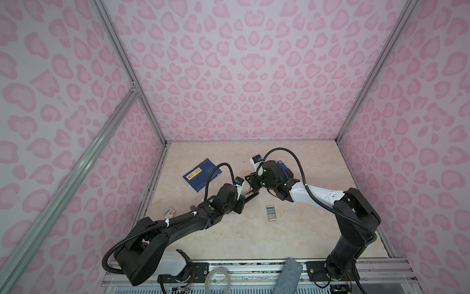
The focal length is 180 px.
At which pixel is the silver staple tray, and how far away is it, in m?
(271, 211), 0.915 m
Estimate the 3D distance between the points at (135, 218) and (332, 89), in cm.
124.3
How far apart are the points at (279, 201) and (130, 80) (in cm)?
96.3
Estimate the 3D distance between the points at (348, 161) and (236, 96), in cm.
82.2
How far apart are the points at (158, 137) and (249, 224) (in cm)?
79.9
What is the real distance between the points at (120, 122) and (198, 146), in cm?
48.9
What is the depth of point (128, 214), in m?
0.910
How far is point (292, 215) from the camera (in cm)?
90.7
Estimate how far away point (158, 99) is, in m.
1.021
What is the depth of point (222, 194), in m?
0.662
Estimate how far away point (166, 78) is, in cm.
93.0
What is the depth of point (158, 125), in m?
1.149
